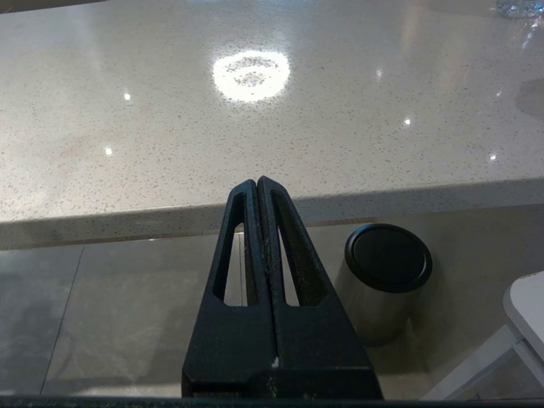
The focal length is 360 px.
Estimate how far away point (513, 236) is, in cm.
63.3
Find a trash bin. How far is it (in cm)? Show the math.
Position in the image: (383, 275)
Endpoints: (342, 266), (414, 301)
Size in pixels = sqrt((414 - 342)^2 + (301 - 266)^2) = 80 px
True size ≈ 18.5 cm
Depth = focal length * true size / size in pixels = 360 * 18.5 / 80 = 83.2 cm
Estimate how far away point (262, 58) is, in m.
0.514
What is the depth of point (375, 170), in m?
0.346
